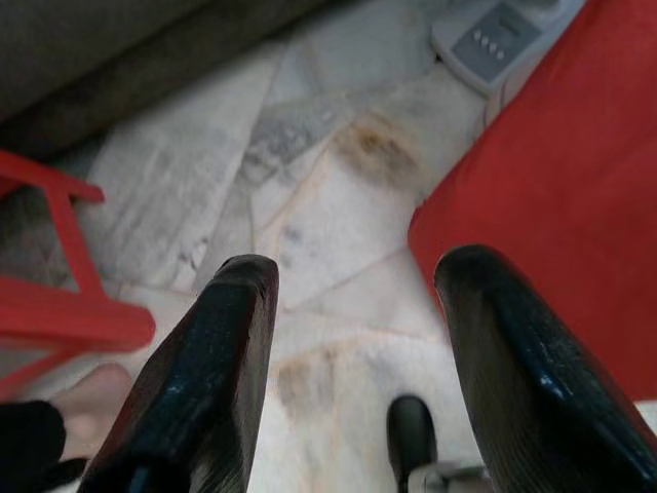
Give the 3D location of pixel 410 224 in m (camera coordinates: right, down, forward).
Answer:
(0.125, -0.033, 0.655)

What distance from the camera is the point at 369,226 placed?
2.296 feet

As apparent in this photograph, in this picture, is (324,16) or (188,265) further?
(324,16)

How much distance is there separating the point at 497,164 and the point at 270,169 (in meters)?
0.43

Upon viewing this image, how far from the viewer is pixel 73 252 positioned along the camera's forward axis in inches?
25.20

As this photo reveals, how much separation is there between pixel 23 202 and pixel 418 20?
0.85 m

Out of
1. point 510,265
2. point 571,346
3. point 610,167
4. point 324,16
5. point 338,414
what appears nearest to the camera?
point 571,346

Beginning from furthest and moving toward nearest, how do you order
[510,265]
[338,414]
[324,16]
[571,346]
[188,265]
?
[324,16] → [188,265] → [338,414] → [510,265] → [571,346]

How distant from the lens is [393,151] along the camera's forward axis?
0.73 metres

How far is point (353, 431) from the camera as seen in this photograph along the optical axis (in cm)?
62.2

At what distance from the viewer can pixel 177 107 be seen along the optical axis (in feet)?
2.67

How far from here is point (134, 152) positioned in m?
0.80

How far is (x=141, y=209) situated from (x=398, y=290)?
1.590ft

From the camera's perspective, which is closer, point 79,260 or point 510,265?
point 510,265

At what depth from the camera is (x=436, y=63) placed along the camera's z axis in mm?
773

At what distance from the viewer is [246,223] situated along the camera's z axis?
0.73 meters

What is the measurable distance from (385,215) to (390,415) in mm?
314

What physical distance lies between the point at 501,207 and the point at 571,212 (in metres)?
0.07

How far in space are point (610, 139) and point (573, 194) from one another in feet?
0.18

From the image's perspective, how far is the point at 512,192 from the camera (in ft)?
1.39

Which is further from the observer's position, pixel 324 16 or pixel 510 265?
pixel 324 16

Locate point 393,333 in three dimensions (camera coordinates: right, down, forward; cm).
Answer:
(9.9, 13.7, 65.1)

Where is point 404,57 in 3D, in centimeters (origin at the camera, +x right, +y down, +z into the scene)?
(14.1, -35.6, 78.6)
